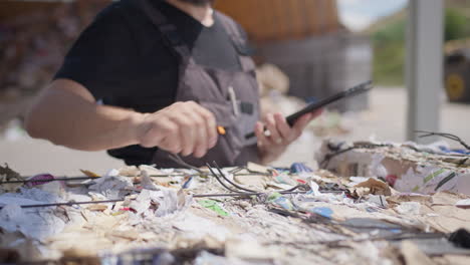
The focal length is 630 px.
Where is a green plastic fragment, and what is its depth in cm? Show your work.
Pixel: (213, 207)
Edges: (198, 201), (228, 214)
Size in pixels = sqrt((228 - 198)**2 + (214 - 201)**2) = 33 px
Actual size ~ 4.0 cm
Depth = focal length * actual size / size in pixels = 630 * 4.0 / 33 = 76.4 cm
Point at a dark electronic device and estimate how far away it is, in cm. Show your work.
Pixel: (324, 102)
Edges: (245, 138), (372, 82)
Size in pixels = sqrt((372 - 245)**2 + (138 - 82)**2) = 139 px
Actual size ~ 21.2 cm
Depth = focal length * actual size / size in pixels = 630 * 21.2 / 139 = 96.1 cm
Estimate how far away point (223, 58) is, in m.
1.13
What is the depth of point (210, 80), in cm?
107.5
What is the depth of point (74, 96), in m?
0.96
